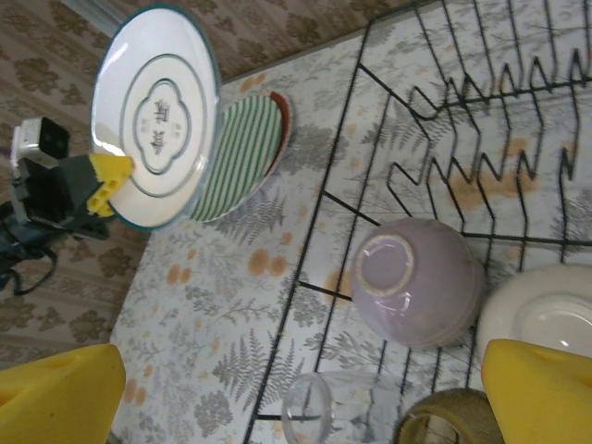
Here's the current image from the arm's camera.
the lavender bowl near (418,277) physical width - 10.2 centimetres
